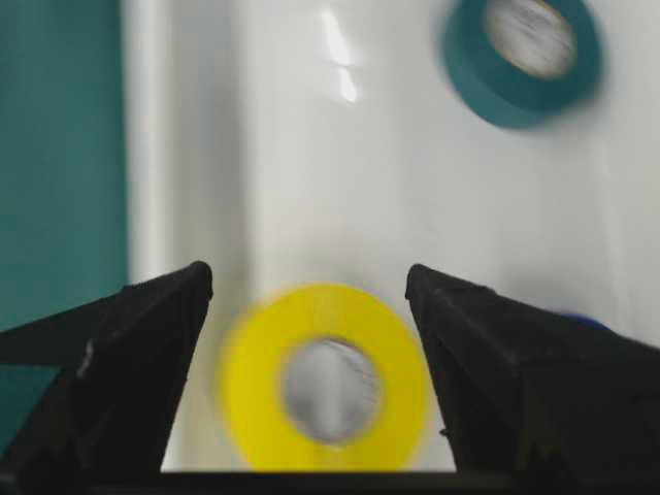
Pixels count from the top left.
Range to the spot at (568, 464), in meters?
0.078 m.
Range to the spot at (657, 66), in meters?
0.288 m.
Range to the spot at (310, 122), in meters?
0.276 m.
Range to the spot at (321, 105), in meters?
0.278 m.
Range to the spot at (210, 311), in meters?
0.248 m.
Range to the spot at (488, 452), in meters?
0.117 m.
